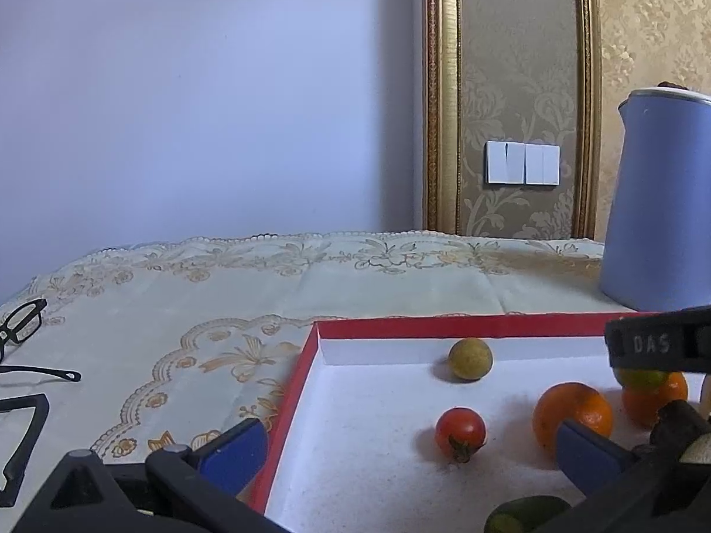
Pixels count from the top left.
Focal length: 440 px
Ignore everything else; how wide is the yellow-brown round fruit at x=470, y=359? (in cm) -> Approximately 3.1cm.
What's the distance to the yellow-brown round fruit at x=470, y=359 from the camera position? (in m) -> About 0.282m from the camera.
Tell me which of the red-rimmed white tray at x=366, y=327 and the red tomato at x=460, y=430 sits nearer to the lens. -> The red tomato is closer.
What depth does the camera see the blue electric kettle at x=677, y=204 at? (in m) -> I'd estimate 0.353m.
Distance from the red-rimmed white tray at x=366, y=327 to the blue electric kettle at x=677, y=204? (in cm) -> They're about 31.2cm apart.
